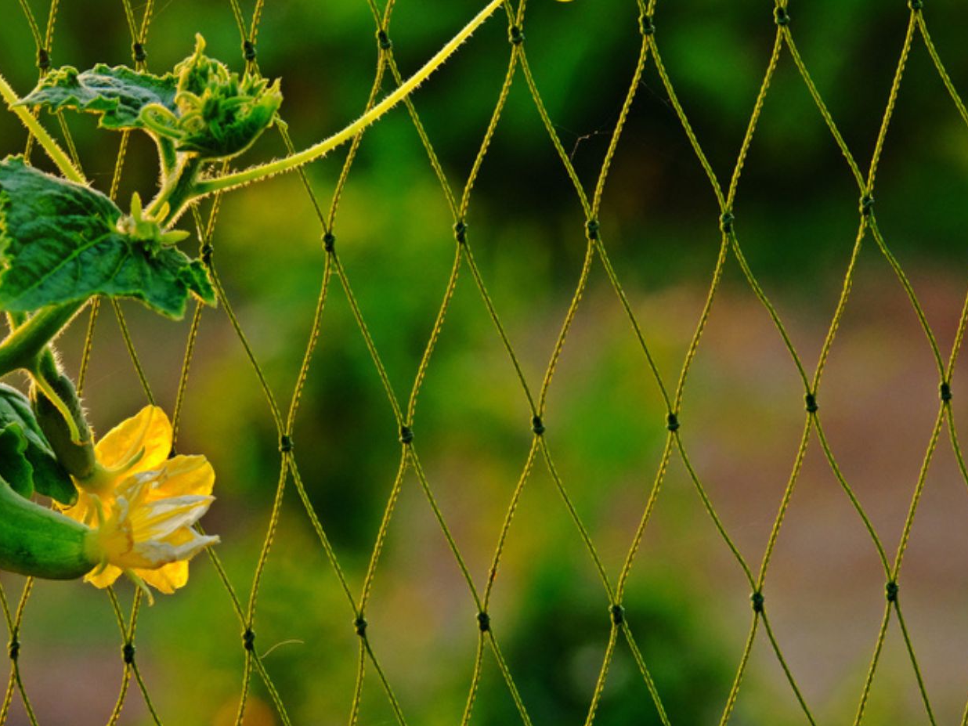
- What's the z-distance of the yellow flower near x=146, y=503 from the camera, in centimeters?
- Relative to the camera, the yellow flower near x=146, y=503 sits at a depth of 52.5 centimetres.
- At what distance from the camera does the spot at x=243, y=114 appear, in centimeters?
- The spot at x=243, y=114 is at a depth of 50.3 centimetres.
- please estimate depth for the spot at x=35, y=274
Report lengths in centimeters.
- Measured from the camera, the spot at x=35, y=274 is 47.7 centimetres away.
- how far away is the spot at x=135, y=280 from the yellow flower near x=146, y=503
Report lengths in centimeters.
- Taking depth into account, the yellow flower near x=146, y=503 and the spot at x=135, y=280 are 6.2 centimetres apart.
